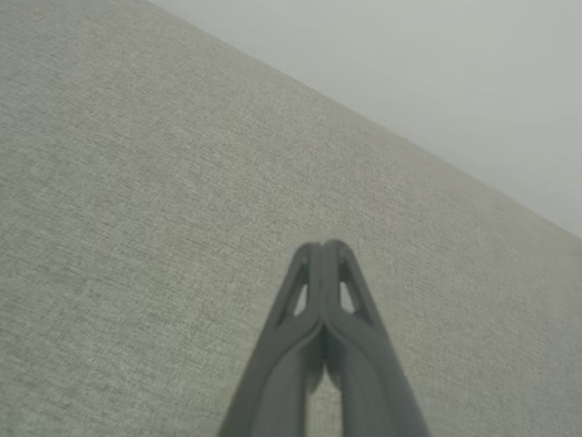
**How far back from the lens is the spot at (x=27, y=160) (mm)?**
234

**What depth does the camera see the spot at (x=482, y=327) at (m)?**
0.282

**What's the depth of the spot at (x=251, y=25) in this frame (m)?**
0.617

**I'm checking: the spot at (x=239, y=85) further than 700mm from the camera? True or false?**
False.

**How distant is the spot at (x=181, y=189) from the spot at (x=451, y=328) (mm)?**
182

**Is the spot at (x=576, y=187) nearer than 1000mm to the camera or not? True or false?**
True.

